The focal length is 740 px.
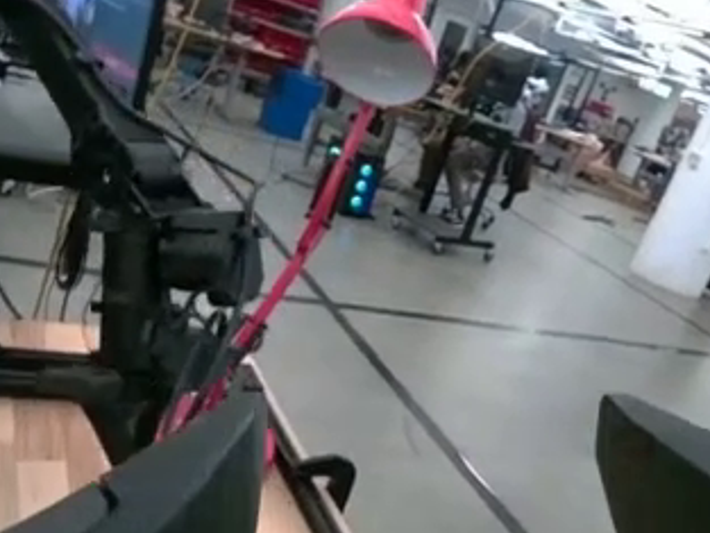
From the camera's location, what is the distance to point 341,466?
0.804 metres

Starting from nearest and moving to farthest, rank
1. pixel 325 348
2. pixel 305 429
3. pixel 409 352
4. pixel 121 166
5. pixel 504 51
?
pixel 121 166 < pixel 305 429 < pixel 325 348 < pixel 409 352 < pixel 504 51

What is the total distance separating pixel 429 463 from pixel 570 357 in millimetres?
1846

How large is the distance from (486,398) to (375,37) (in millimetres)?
2780

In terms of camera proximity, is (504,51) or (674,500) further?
(504,51)

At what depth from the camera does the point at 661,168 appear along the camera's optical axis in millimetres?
6007

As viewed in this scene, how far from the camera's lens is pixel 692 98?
19.246 feet

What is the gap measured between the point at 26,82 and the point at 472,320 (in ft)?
10.299

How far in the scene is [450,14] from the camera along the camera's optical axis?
18.929 ft

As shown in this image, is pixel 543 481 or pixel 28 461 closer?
pixel 28 461

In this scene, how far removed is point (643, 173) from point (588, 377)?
2.680 metres

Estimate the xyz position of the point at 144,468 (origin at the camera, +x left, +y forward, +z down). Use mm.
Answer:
(22, 76, 21)

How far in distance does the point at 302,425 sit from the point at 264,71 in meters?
4.427

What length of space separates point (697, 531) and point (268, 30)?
21.330ft

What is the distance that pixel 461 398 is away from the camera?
10.720 ft

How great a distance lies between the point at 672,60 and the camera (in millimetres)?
5707

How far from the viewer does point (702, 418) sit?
13.150 feet

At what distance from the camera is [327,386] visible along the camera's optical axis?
2.953 meters

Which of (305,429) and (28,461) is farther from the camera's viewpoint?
(305,429)

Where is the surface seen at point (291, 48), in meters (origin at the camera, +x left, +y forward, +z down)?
(0.535, 6.285, -1.825)

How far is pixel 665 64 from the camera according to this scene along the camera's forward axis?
5727 mm

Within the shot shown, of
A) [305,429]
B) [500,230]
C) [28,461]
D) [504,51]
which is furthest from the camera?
[500,230]

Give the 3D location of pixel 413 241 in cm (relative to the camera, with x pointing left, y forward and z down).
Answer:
(-43.3, 544.1, -17.8)
